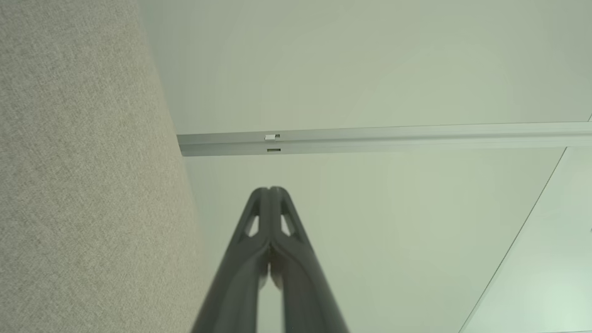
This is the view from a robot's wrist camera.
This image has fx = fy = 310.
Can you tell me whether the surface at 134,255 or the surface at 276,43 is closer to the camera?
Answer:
the surface at 134,255
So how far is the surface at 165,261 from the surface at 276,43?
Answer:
around 48.4 cm
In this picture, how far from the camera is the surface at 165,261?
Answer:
around 33.4 cm
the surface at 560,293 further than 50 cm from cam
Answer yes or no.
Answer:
yes
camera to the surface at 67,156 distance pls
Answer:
around 18.4 cm
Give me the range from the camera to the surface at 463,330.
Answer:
around 127.8 cm
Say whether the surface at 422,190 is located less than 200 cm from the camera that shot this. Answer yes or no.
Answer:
yes
